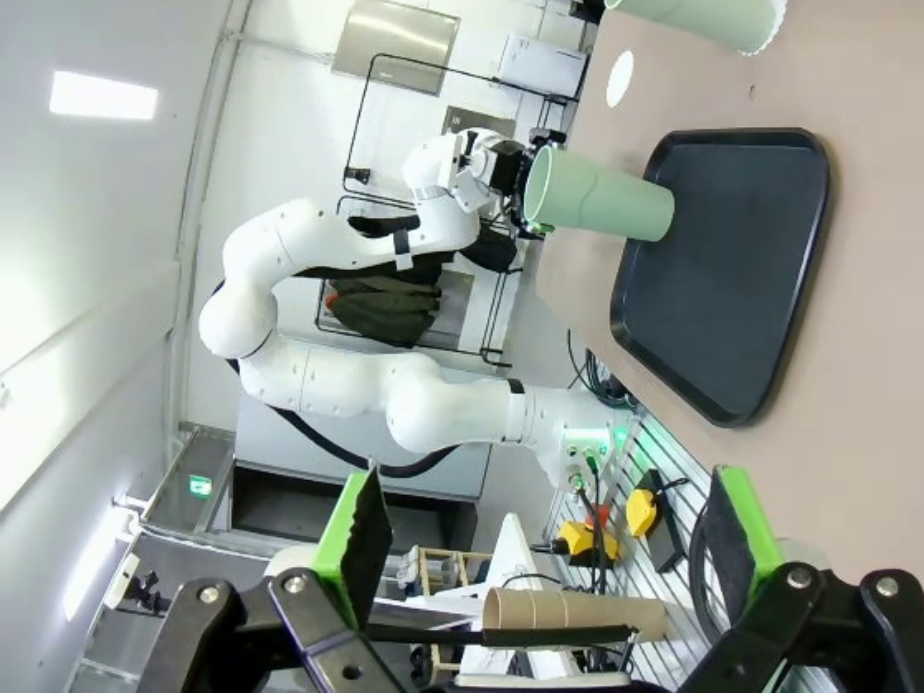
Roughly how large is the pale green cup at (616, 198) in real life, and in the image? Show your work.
Physical span ≈ 17.1 cm
Opposite edges: (527, 181), (673, 210)
Span in pixels = √((673 − 527)² + (210 − 181)²) = 149 px
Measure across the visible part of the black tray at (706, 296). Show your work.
Physical span ≈ 26.5 cm
Opposite edges: (681, 396), (752, 129)
Span in pixels = √((752 − 681)² + (396 − 129)²) = 276 px
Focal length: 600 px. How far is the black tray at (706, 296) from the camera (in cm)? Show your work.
Distance = focal length × physical span ÷ span in pixels = 600 × 26.5 ÷ 276 = 57.6 cm
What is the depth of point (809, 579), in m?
0.09
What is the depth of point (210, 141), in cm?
372.3
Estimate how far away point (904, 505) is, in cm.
30.4
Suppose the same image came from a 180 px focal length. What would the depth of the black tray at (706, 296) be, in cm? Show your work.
Distance = focal length × physical span ÷ span in pixels = 180 × 26.5 ÷ 276 = 17.3 cm
